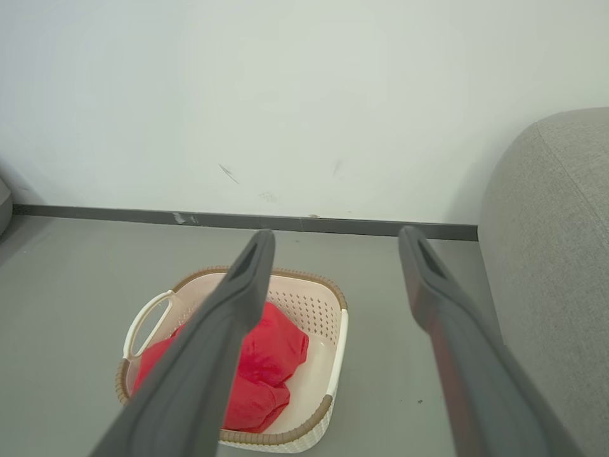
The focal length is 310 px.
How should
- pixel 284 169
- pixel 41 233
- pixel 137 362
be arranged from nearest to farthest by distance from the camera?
pixel 137 362
pixel 284 169
pixel 41 233

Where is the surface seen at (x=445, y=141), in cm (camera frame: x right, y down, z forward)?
(25.7, -15.8, 54.9)

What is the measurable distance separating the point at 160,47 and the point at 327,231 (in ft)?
1.68

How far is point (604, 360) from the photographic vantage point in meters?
0.22

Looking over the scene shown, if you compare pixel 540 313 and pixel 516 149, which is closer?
pixel 540 313

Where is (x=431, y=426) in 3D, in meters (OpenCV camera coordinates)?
(0.187, 0.292, 0.444)

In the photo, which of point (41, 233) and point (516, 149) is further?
point (41, 233)

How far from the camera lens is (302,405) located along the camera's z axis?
19.14 inches

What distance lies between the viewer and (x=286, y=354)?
1.616 ft

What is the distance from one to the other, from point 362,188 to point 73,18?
640 millimetres

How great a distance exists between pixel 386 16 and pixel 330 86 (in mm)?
135

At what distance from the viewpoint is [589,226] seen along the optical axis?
26.5 cm

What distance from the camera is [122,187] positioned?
0.87 meters

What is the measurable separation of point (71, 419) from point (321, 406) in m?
0.48

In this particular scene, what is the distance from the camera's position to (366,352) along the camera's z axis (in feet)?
1.78

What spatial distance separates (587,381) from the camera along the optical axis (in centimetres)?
22.6

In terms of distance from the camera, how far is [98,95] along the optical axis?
678mm

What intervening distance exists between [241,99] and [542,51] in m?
0.50

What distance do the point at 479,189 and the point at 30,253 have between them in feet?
3.91

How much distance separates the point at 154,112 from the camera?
2.202ft

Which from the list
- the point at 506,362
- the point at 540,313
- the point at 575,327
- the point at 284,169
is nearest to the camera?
the point at 506,362

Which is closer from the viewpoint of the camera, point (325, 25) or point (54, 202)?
point (325, 25)

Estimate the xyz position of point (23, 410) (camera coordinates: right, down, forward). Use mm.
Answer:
(-508, 331, 561)
